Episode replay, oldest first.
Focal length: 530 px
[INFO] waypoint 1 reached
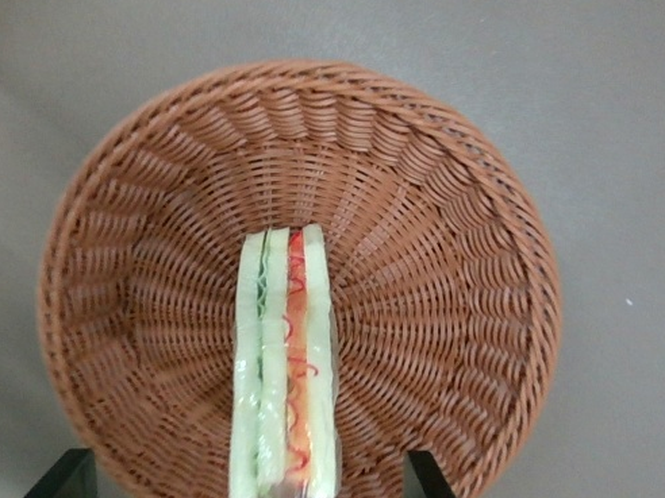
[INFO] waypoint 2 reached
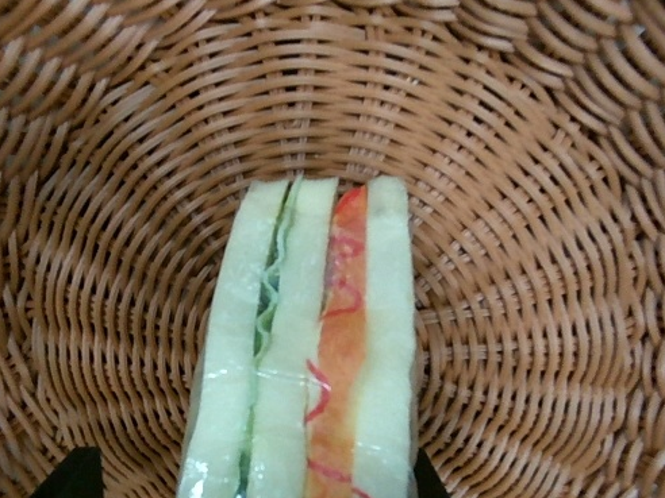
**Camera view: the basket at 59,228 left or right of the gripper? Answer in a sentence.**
Pretty sure it's left.

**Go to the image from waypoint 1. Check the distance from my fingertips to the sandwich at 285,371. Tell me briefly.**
About 9.9 cm.

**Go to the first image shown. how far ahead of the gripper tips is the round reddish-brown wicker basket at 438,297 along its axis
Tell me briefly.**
16.6 cm in the pointing direction.

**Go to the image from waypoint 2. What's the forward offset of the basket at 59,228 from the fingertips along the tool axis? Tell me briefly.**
3.3 cm or so.

